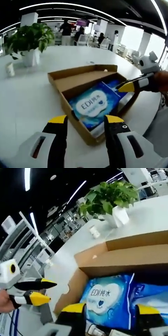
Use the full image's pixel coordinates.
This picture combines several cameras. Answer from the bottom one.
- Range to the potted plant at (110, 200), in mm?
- 437mm
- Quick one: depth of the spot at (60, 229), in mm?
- 5947mm
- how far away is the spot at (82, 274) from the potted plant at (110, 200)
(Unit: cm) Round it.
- 40cm
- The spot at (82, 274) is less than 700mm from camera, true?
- yes
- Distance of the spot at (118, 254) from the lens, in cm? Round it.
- 25cm
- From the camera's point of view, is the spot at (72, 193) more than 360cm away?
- yes
